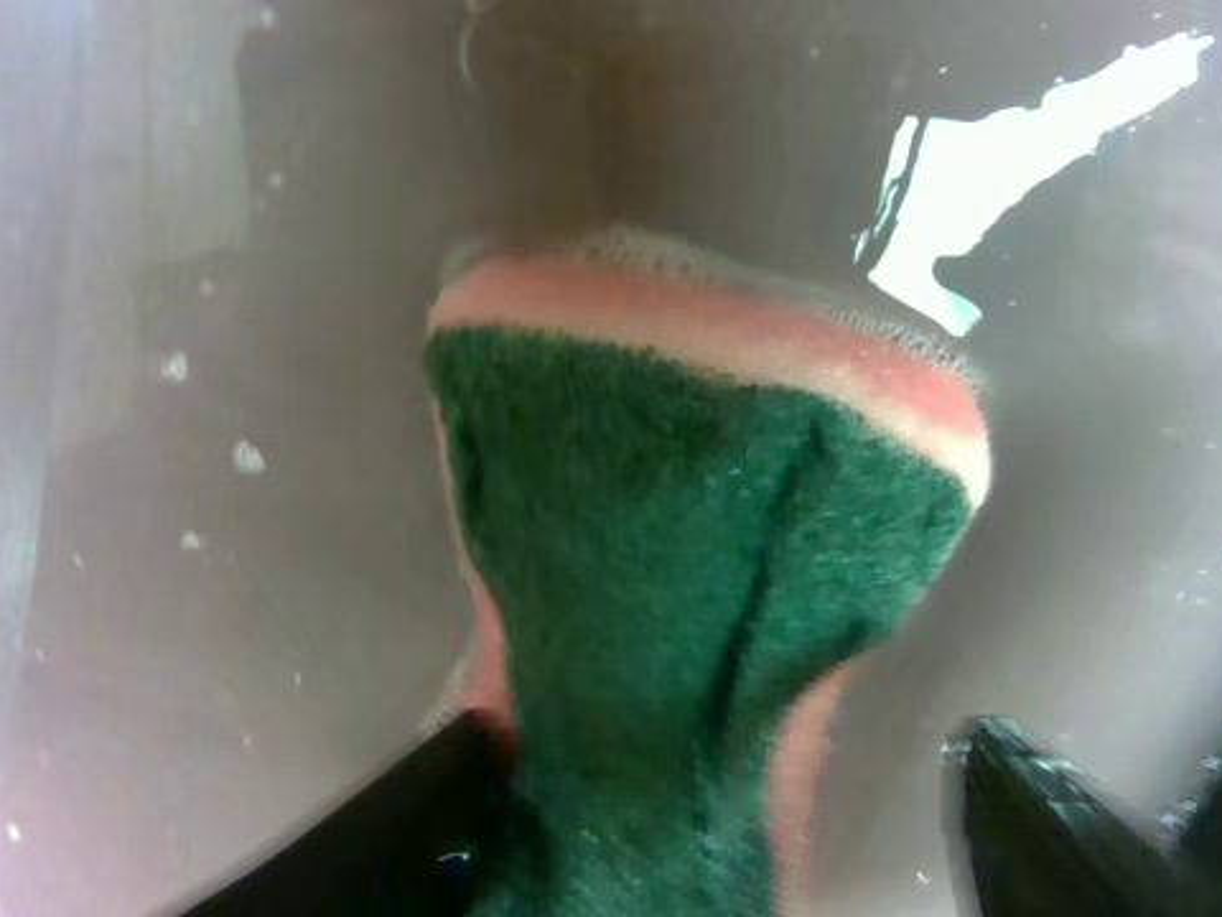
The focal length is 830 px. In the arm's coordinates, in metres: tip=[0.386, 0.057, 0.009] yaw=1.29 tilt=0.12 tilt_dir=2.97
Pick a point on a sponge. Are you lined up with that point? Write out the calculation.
Sponge: pixel (681, 561)
Going straight down, the gripper lands at: (722, 754)
Gap right in the image ≈ -0.003 m
Gap up in the image ≈ 0.032 m
Image right, in the arm's axes = (cos(yaw), sin(yaw)) = (cos(1.29), sin(1.29)) = (0.277, 0.961)
Image up, in the arm's axes = (-sin(yaw), cos(yaw)) = (-0.961, 0.277)
Move = gap right · image right + gap up · image up = -0.003 · (0.277, 0.961) + 0.032 · (-0.961, 0.277) = (-0.032, 0.006) m
Target = tip + move = (0.386, 0.057) + (-0.032, 0.006) = (0.354, 0.063) m
Distance to move = √((-0.032)² + 0.006²) = 0.033 m
Lined up (within 0.02 m)? 0.033 ≥ 0.02, so no
